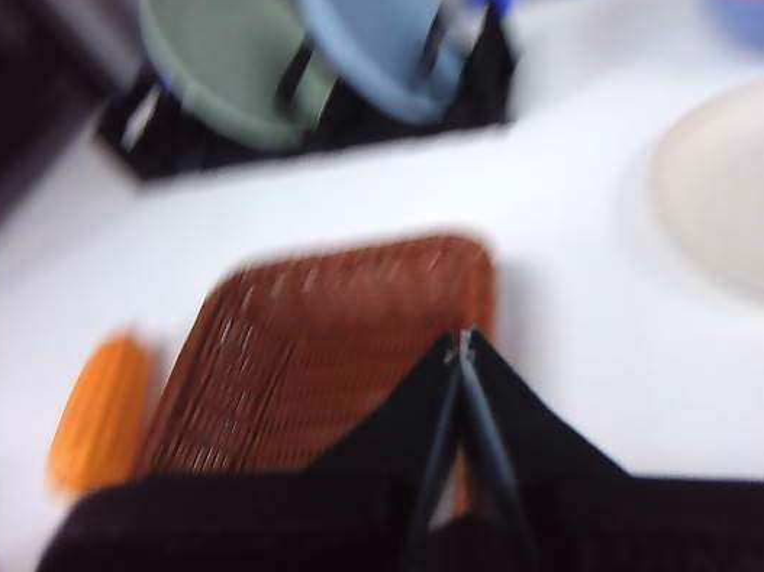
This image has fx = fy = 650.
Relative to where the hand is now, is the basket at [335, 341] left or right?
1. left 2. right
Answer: 1.
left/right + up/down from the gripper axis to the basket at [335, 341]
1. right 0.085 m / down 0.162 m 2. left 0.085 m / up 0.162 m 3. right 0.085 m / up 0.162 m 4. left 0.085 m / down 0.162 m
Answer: 4.
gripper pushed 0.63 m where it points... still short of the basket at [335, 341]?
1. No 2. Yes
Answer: 1.
